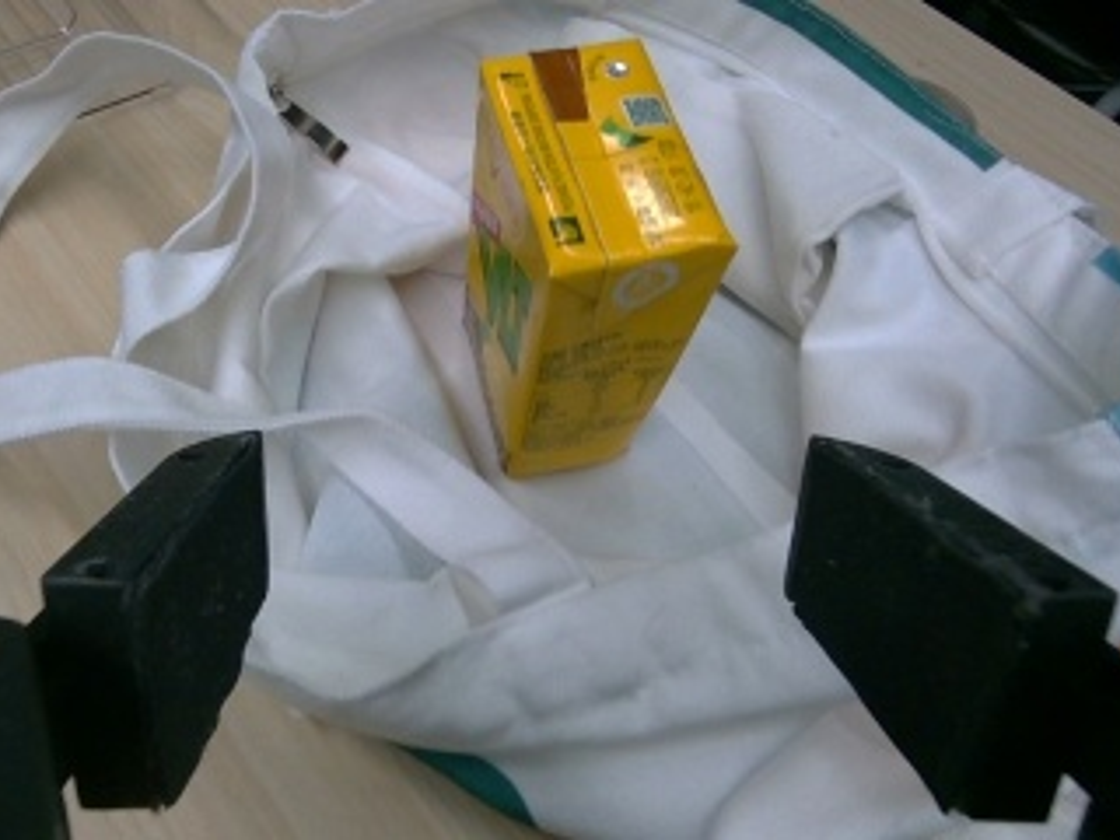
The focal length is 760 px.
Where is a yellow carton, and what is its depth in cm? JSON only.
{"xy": [600, 243], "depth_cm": 15.1}
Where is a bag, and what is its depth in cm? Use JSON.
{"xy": [533, 624], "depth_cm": 17.6}
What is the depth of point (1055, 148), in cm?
35.8
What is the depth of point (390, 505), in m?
0.204
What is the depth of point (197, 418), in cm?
18.9
